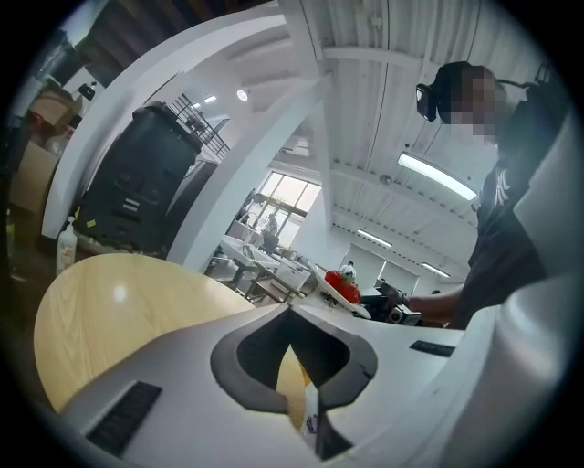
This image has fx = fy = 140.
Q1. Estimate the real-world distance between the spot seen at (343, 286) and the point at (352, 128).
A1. Approximately 1.97m

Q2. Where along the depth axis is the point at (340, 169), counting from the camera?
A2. Approximately 2.08m

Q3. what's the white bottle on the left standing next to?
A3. The white bottle is next to the light wood tabletop.

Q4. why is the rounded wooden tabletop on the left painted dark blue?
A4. It isn't dark blue, the tabletop is a light tan wood color.

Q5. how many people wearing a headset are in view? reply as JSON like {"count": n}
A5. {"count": 1}

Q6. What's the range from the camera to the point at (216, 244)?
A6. Approximately 0.84m

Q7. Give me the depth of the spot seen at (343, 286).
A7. Approximately 0.20m

